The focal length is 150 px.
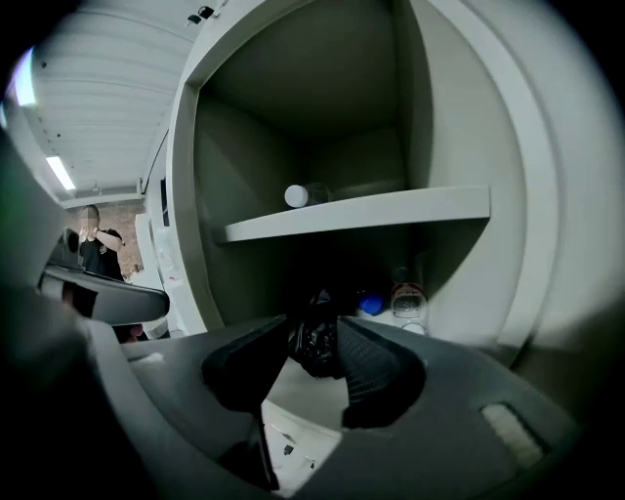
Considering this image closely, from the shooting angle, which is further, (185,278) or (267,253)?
(267,253)

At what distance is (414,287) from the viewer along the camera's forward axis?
0.23 metres

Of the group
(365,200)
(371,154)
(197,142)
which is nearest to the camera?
(365,200)

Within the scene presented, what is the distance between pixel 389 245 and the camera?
0.39m

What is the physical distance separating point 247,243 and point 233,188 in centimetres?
9.4

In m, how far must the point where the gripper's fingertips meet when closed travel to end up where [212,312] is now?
0.13

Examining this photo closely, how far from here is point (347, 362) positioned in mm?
87

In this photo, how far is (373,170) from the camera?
36.8cm

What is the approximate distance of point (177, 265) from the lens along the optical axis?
0.13m

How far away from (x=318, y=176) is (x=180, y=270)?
43.2cm

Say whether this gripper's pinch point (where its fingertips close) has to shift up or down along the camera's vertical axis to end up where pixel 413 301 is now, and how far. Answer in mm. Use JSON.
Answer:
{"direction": "down", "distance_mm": 46}

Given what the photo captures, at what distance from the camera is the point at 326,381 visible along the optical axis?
147 millimetres

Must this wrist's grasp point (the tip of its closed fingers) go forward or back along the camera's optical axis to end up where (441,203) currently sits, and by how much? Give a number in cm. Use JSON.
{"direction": "back", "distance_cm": 3.6}

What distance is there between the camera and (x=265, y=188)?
0.927 feet

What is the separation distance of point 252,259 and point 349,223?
20.0 centimetres

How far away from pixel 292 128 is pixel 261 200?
0.21m

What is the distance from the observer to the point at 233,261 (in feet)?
0.70

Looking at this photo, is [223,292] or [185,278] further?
[223,292]

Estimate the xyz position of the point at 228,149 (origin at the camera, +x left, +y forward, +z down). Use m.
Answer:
(0.140, 0.199, -0.159)

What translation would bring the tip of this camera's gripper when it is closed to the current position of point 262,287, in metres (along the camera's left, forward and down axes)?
(0.087, 0.155, 0.025)

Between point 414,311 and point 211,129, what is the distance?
1.503 feet

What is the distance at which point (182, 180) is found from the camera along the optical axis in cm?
12.2

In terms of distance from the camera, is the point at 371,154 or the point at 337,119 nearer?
the point at 337,119

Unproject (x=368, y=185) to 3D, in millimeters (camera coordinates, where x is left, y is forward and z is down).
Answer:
(-158, 383, -172)

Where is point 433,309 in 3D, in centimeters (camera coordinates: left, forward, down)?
(-17.9, 17.3, 9.4)

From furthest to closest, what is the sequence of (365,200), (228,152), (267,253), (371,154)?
1. (371,154)
2. (267,253)
3. (228,152)
4. (365,200)

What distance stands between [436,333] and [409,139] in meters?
0.33
